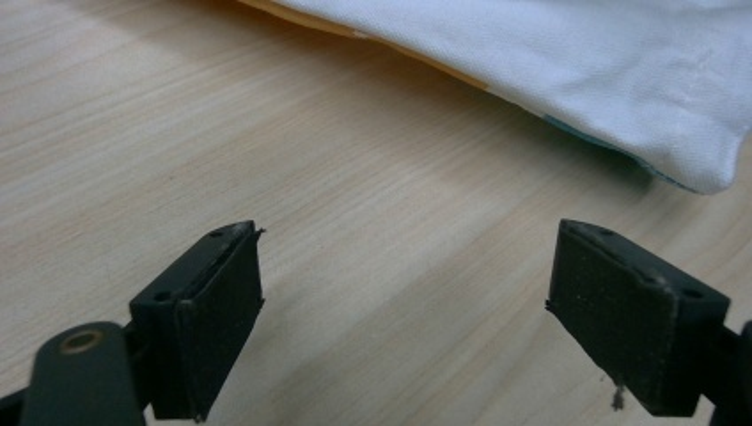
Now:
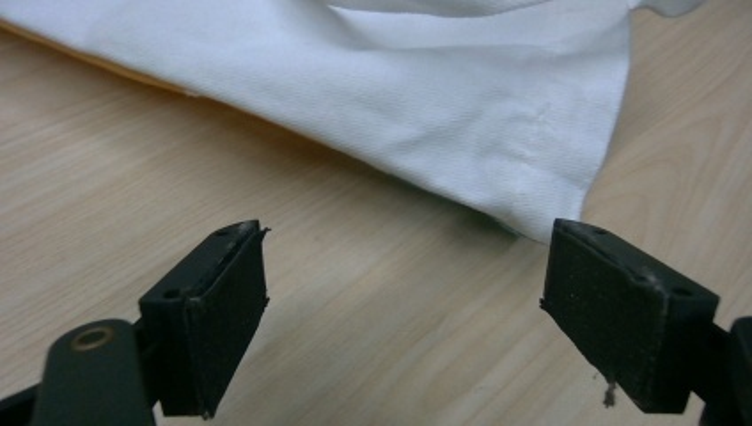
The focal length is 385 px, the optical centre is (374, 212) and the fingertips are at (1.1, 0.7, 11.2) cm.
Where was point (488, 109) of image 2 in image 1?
[647, 55]
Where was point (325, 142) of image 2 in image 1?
[490, 82]
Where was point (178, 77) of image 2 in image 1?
[351, 17]
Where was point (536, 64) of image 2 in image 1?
[693, 15]
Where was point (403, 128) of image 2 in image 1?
[566, 70]
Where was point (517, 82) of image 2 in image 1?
[675, 31]
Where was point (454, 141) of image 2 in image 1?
[613, 85]
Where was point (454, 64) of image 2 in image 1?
[613, 13]
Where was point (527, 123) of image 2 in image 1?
[687, 69]
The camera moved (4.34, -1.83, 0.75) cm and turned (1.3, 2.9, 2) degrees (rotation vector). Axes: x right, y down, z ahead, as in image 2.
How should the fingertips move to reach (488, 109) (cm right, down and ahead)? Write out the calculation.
Match in image 1: (647, 55)
Lens distortion: small
With the camera's turn undone = (647, 55) rotated by (-1.3, -2.9, -2) degrees = (611, 61)
Parallax in x = 611 - 488 = 123 px
Pixels from centre = 611 - 374 = 237 px
Depth = (focal length × move right - pixels from centre × move ahead) / parallax = (385 × 4.34 - 237 × 0.75) / 123 = (1670.9 - 177.75) / 123 = 1493.15 / 123 = 12.1 cm
Right of the camera = (x - centre x) × depth / focal length = (488 - 374) × 12.1 / 385 = 3.6 cm
Down from the camera = (y - centre y) × depth / focal length = (109 - 212) × 12.1 / 385 = -3.2 cm
Offset = (right, down, depth) - fingertips = (3.6, -3.2, 12.1) - (1.1, 0.7, 11.2) = (2.5, -3.9, 0.9) cm
Between the fingers? no
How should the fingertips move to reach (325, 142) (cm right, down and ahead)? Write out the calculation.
Match in image 1: (490, 82)
Lens distortion: small
With the camera's turn undone = (490, 82) rotated by (-1.3, -2.9, -2) degrees = (464, 90)
Parallax in x = 464 - 325 = 139 px
Pixels from centre = 464 - 374 = 90 px
Depth = (focal length × move right - pixels from centre × move ahead) / parallax = (385 × 4.34 - 90 × 0.75) / 139 = (1670.9 - 67.5) / 139 = 1603.4 / 139 = 11.5 cm
Right of the camera = (x - centre x) × depth / focal length = (325 - 374) × 11.5 / 385 = -1.5 cm
Down from the camera = (y - centre y) × depth / focal length = (142 - 212) × 11.5 / 385 = -2.1 cm
Offset = (right, down, depth) - fingertips = (-1.5, -2.1, 11.5) - (1.1, 0.7, 11.2) = (-2.6, -2.8, 0.3) cm
Between the fingers? no
